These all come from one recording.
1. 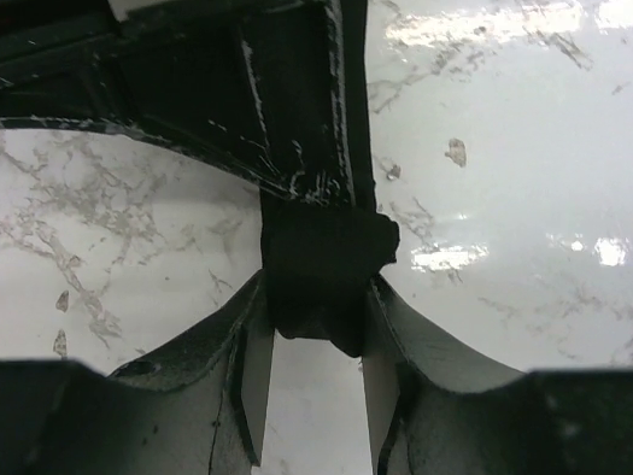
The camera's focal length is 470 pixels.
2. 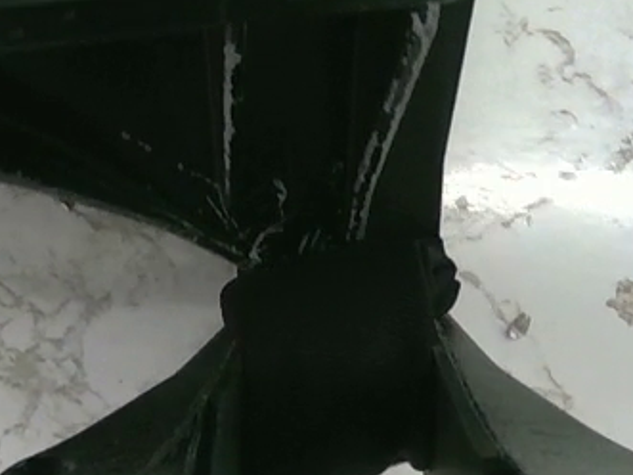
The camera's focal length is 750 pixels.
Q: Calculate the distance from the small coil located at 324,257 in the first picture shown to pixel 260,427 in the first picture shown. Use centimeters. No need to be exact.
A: 5 cm.
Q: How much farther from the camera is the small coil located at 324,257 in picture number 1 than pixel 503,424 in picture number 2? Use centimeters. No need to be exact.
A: 5 cm.
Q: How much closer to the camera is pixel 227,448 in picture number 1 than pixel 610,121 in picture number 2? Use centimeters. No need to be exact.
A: 8 cm.
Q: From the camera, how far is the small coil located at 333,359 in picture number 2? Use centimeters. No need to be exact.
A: 13 cm.
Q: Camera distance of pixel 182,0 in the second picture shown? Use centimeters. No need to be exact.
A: 7 cm.
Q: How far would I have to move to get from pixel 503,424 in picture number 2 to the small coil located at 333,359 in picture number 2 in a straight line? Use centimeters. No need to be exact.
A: 4 cm.
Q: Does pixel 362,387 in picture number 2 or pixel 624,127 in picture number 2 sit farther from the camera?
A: Pixel 624,127 in picture number 2.
